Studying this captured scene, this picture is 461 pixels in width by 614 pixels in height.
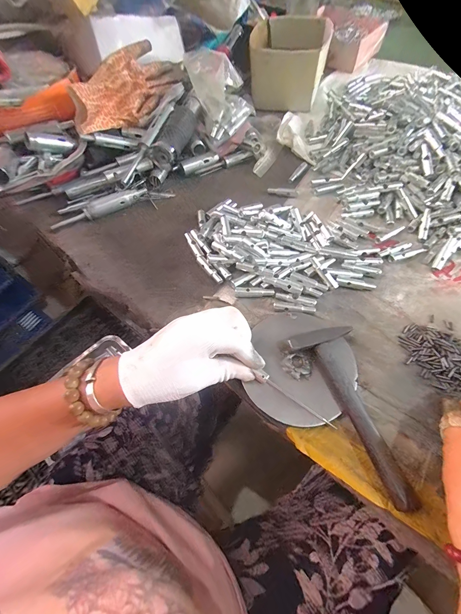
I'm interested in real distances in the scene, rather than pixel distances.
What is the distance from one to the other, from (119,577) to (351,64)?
975mm

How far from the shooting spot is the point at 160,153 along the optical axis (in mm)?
443

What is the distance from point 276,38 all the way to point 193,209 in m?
0.473

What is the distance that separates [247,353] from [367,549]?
10.40 inches

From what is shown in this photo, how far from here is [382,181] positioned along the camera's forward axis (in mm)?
431

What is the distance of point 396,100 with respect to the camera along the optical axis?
1.500ft

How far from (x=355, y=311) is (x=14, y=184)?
0.528 m

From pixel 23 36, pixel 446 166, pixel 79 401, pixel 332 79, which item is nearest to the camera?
pixel 79 401

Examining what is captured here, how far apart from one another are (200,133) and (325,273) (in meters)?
0.352

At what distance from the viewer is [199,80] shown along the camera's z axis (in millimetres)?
472

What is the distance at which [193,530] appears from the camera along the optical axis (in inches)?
13.18

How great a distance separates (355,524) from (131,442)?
0.304m

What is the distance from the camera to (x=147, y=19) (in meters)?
0.481

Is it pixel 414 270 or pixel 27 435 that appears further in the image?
pixel 414 270

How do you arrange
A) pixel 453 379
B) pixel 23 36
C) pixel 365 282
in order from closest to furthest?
pixel 453 379
pixel 365 282
pixel 23 36

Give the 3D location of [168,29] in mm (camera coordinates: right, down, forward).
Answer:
(-115, -516, 502)

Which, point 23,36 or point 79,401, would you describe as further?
point 23,36

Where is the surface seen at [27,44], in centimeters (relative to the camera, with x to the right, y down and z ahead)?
(-34.8, -45.1, 46.5)

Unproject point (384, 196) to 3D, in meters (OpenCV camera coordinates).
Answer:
(0.243, -0.175, 0.428)

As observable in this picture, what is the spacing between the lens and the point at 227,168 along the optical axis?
491mm

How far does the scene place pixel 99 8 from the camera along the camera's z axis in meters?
0.428

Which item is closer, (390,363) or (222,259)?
(390,363)

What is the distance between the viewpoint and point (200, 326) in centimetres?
26.9
